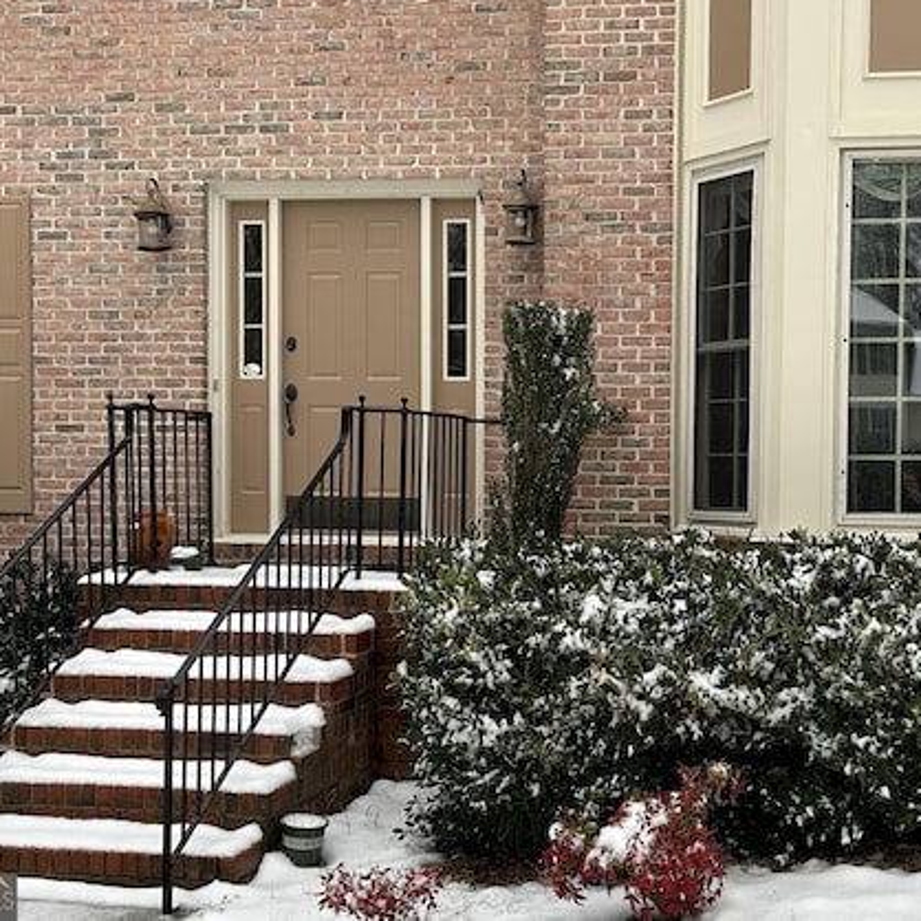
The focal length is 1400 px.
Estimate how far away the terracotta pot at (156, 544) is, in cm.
744.9
